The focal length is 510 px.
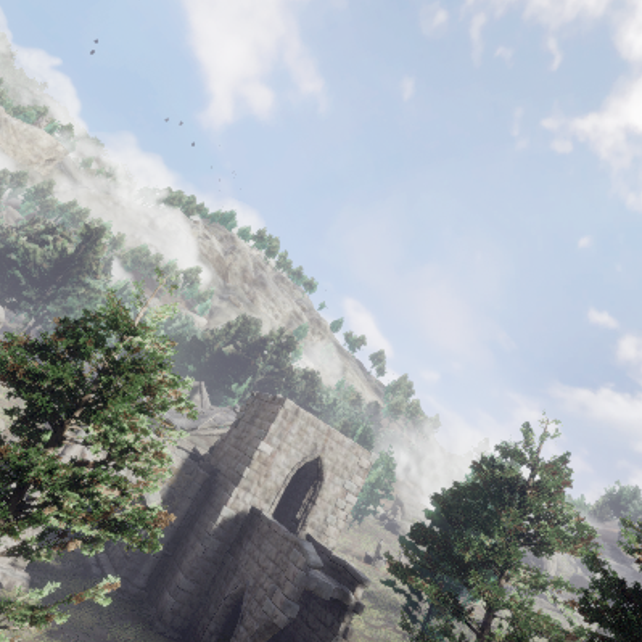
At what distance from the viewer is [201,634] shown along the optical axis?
871 inches

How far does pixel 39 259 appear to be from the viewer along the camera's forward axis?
46365 millimetres

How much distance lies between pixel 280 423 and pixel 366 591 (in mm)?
19730

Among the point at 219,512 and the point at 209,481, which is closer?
the point at 219,512

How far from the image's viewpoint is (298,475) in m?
31.7

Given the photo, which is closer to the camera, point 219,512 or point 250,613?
point 250,613

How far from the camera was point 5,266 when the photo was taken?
4934 centimetres

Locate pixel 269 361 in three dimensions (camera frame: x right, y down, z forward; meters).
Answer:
(-5.58, 4.19, 62.31)

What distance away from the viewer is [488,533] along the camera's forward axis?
1806 centimetres

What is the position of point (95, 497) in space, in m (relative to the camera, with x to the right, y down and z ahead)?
(-4.46, 3.44, 11.64)

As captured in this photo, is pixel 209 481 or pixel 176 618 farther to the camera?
pixel 209 481

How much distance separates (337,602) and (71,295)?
37582 millimetres

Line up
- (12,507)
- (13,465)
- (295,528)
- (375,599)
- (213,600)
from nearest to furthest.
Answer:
(13,465), (12,507), (213,600), (295,528), (375,599)

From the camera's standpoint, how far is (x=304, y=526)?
2565 cm

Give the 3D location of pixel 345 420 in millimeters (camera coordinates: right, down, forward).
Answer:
(3559, 12213, 68673)

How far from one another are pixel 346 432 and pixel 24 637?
51.2 metres

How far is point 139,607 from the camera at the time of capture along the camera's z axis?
23.9 metres

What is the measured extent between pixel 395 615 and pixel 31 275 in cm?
4001

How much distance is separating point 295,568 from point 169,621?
6873mm

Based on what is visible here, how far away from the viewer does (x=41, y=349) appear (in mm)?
11988

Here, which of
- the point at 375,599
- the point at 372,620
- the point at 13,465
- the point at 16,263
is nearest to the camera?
the point at 13,465

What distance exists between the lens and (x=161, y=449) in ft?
42.8

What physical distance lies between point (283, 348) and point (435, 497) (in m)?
44.5
